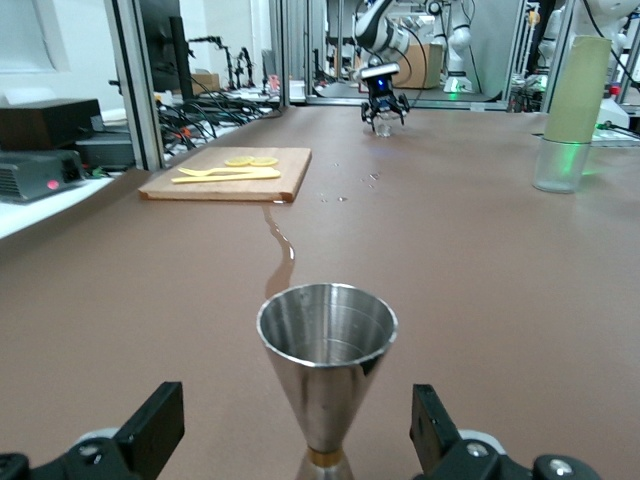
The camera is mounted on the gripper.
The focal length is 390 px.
Image-frame vertical shift to point the gripper at the small metal jigger at pixel (327, 334): Up
the small metal jigger at pixel (327, 334) L/R of the jaws: Right
